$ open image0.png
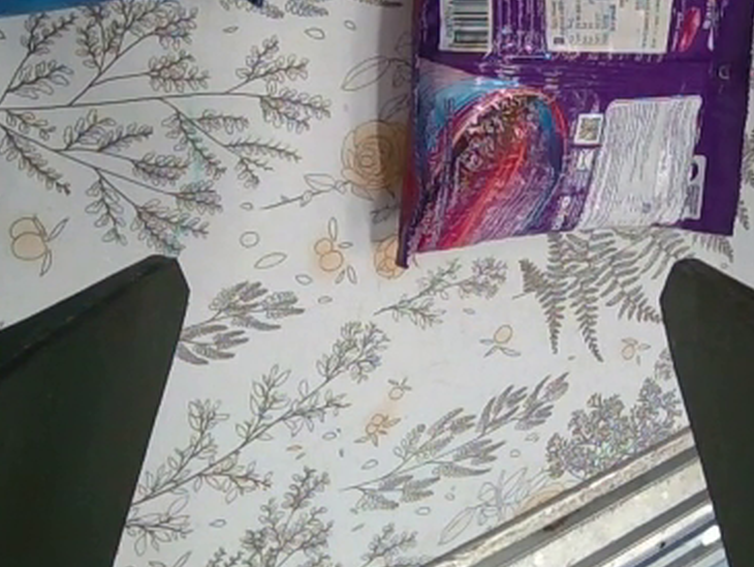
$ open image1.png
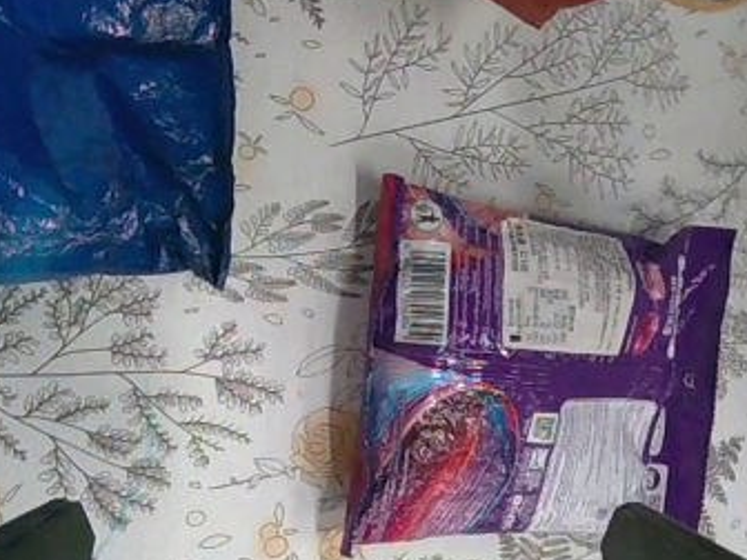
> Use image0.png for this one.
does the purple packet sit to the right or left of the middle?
Right
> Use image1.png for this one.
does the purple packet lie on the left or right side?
Right
